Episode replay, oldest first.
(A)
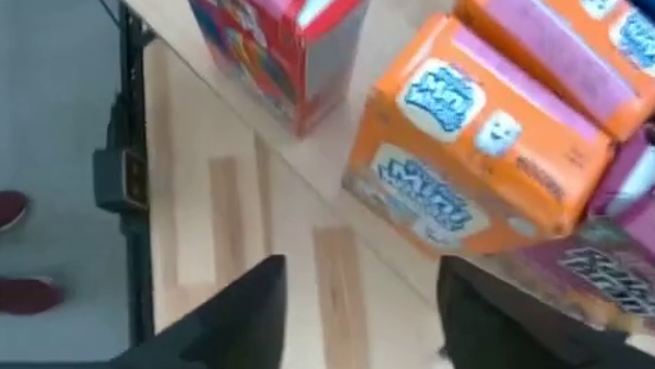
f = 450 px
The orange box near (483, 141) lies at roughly 13.2cm from the camera.
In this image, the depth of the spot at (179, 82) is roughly 42.1cm.
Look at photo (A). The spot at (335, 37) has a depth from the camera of 16.3cm.
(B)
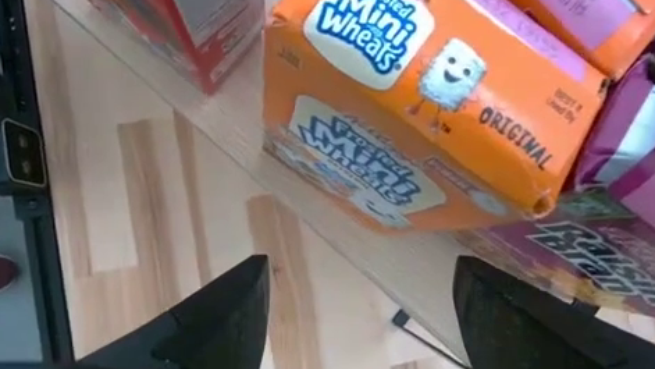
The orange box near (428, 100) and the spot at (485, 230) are 9.2cm apart.
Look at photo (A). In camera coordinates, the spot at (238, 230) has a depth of 39.5cm.
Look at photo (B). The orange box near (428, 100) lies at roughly 9.2cm from the camera.
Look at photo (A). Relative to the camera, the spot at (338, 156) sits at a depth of 25.9cm.
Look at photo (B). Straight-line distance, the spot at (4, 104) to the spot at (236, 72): 20.6cm.
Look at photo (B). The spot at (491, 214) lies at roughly 11.0cm from the camera.
